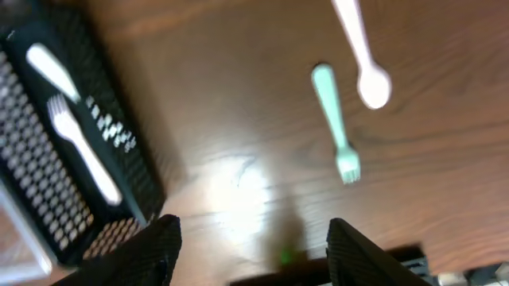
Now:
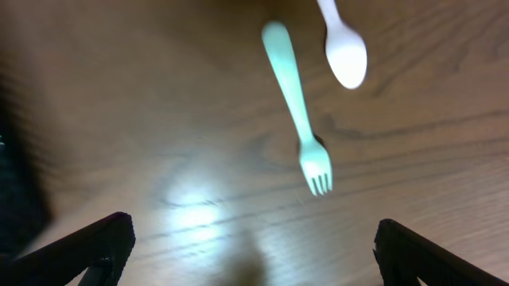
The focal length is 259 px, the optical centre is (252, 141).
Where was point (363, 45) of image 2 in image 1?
[387, 78]
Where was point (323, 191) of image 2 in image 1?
[353, 180]
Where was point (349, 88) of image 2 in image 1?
[375, 108]
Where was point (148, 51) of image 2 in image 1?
[230, 85]
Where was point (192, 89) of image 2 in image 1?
[260, 110]
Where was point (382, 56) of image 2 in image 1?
[402, 84]
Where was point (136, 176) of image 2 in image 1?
[220, 169]
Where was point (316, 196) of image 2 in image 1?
[347, 184]
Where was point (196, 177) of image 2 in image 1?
[261, 170]
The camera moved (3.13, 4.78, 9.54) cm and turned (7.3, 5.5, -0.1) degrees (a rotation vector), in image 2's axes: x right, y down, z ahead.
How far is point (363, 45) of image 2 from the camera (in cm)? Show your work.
Match in image 1: (387, 78)
Lens distortion: small
With the camera's turn undone = (387, 78) rotated by (-7.3, -5.5, 0.1) degrees = (354, 114)
Disparity in y = 114 − 45 = 69 px
Pixels from centre = 114 − 141 = -27 px
Depth = (focal length × move down − pixels from centre × move ahead) ÷ disparity = (259 × 4.78 − (-27) × 9.54) ÷ 69 = (1238.02 − (-257.58)) ÷ 69 = 1495.6 ÷ 69 = 21.7 cm
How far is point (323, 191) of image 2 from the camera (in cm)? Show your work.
Match in image 1: (353, 180)
Lens distortion: small
With the camera's turn undone = (353, 180) rotated by (-7.3, -5.5, 0.1) degrees = (328, 213)
Disparity in y = 213 − 191 = 22 px
Pixels from centre = 213 − 141 = 72 px
Depth = (focal length × move down − pixels from centre × move ahead) ÷ disparity = (259 × 4.78 − 72 × 9.54) ÷ 22 = (1238.02 − 686.88) ÷ 22 = 551.14 ÷ 22 = 25.1 cm
